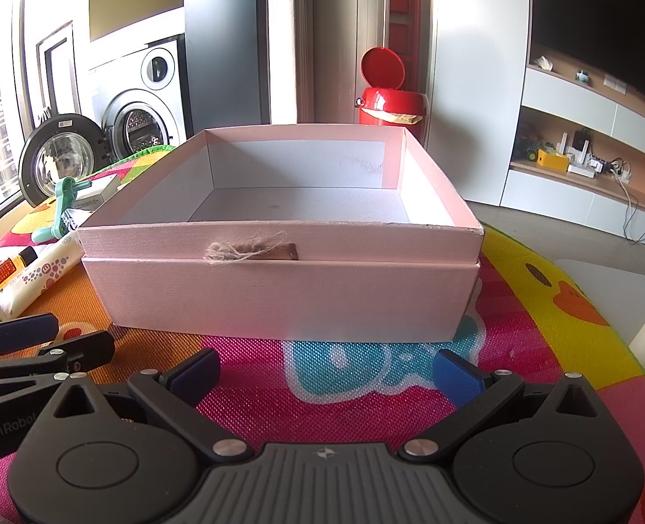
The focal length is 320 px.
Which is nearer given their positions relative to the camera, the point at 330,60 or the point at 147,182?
the point at 147,182

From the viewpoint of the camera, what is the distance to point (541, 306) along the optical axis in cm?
18.6

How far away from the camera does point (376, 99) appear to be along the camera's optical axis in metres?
1.03

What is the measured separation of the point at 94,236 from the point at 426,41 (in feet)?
5.67

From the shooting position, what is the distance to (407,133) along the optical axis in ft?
0.86

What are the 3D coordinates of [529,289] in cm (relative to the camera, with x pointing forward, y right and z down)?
(20.1, 15.0, 1.9)

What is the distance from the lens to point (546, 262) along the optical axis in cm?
25.6

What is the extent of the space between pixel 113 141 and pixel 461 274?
1.70 metres

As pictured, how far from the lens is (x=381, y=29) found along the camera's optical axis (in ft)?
3.56

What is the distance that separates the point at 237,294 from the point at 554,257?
1503 mm

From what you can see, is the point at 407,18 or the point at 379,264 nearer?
the point at 379,264

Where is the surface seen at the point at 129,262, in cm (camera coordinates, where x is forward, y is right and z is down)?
(13.7, -9.3, -0.1)

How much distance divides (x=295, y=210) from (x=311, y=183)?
0.169 ft

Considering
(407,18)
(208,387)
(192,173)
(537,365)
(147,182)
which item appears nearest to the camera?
(208,387)

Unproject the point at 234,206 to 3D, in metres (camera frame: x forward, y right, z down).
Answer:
(0.290, -0.081, -0.052)

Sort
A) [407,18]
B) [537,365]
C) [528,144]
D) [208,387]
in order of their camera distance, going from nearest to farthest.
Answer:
[208,387]
[537,365]
[407,18]
[528,144]

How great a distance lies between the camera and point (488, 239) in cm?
25.7

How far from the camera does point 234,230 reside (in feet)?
0.39

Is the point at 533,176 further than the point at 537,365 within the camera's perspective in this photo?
Yes

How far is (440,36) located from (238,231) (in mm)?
1542

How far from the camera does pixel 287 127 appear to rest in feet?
0.95

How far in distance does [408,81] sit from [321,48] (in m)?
0.48

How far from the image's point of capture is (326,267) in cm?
12.5
